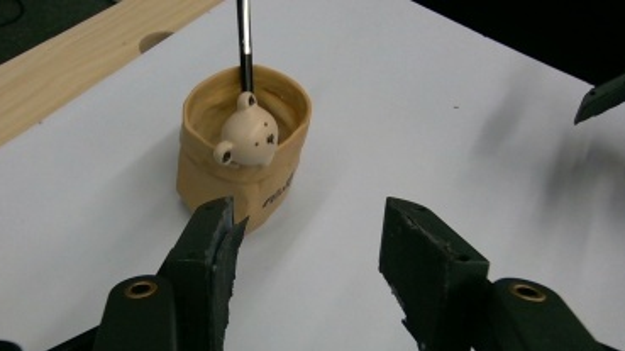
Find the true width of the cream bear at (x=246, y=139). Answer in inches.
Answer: A grasp on the cream bear at (x=246, y=139) requires a jaw opening of about 1.0in.
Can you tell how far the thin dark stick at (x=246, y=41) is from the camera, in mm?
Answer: Measured from the camera, the thin dark stick at (x=246, y=41) is 214mm away.
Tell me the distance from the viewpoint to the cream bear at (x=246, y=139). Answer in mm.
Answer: From where the picture was taken, the cream bear at (x=246, y=139) is about 166mm away.
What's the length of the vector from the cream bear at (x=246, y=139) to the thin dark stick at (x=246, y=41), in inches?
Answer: Straight-line distance, the cream bear at (x=246, y=139) to the thin dark stick at (x=246, y=41): 3.2in.
